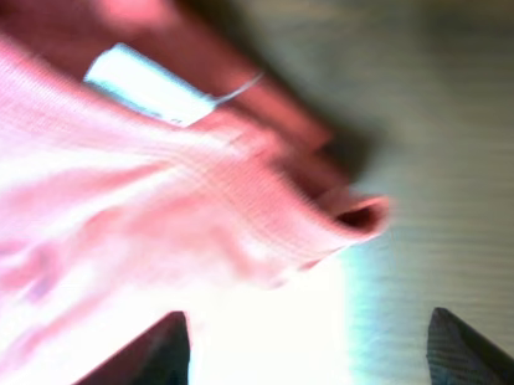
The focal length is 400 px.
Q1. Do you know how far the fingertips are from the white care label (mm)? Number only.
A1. 114

